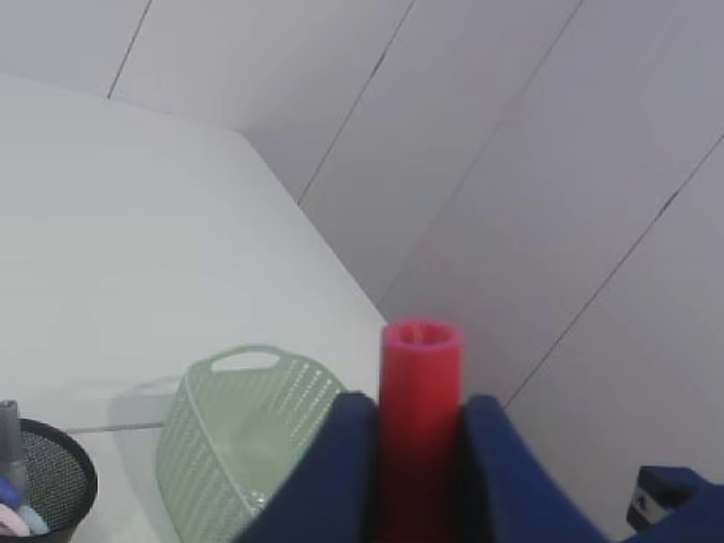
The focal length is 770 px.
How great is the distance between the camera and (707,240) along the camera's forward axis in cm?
126.1

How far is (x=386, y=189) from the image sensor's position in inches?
60.41

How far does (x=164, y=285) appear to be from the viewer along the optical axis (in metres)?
0.83

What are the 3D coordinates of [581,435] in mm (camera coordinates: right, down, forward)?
(400, 298, 1405)

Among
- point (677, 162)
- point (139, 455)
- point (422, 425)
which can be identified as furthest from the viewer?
point (677, 162)

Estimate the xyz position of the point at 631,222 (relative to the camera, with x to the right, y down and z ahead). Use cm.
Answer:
(48.0, -8.7, 135.4)

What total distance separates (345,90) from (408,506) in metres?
1.27

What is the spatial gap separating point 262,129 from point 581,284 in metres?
0.64

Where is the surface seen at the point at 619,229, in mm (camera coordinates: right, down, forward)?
(463, -76, 1371)

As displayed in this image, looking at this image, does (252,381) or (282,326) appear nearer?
(252,381)

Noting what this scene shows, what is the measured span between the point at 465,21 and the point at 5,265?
0.92 m

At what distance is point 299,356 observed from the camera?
0.68 metres

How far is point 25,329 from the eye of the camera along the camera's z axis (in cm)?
67.0

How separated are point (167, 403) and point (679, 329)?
0.93m

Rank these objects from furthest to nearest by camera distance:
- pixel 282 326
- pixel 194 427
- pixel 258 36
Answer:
pixel 258 36 → pixel 282 326 → pixel 194 427

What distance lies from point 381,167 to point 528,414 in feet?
1.82

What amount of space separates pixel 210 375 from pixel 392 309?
1150mm

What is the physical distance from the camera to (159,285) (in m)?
0.82

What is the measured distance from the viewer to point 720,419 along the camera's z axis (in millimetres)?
1232

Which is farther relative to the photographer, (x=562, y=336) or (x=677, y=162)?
(x=562, y=336)

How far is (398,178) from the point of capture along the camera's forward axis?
5.032 ft

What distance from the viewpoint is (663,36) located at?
4.351 ft

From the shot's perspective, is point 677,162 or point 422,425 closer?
point 422,425
